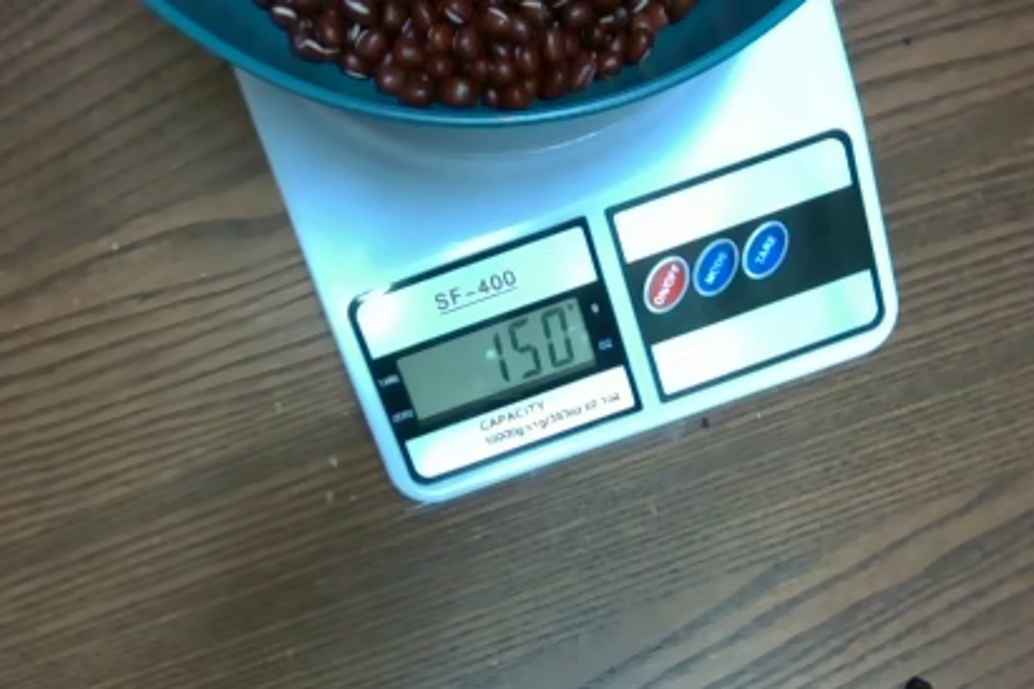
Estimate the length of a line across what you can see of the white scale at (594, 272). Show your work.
Real size: about 15.2 cm
Edge pixels: (320, 293), (866, 144)
Size in pixels = sqrt((866 - 320)^2 + (293 - 144)^2) = 566 px
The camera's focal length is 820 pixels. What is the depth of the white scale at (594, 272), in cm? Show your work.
Distance = focal length * real size / size in pixels = 820 * 15.2 / 566 = 22.0 cm
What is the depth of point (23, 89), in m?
0.228
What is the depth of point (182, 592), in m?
0.252
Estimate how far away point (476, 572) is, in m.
0.254
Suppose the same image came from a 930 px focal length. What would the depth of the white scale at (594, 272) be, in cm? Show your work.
Distance = focal length * real size / size in pixels = 930 * 15.2 / 566 = 25.0 cm
